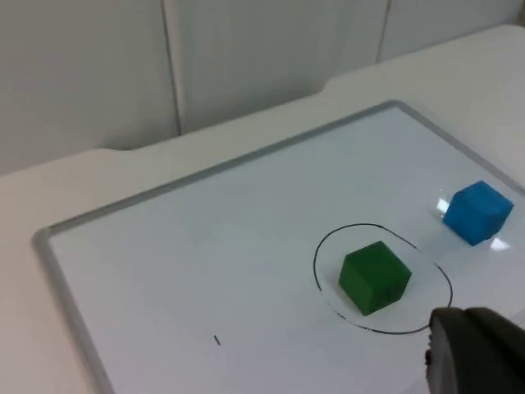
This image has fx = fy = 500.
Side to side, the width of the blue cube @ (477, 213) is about 6.7cm.
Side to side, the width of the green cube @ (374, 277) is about 6.8cm.
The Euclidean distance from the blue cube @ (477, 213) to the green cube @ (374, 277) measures 16.5cm.
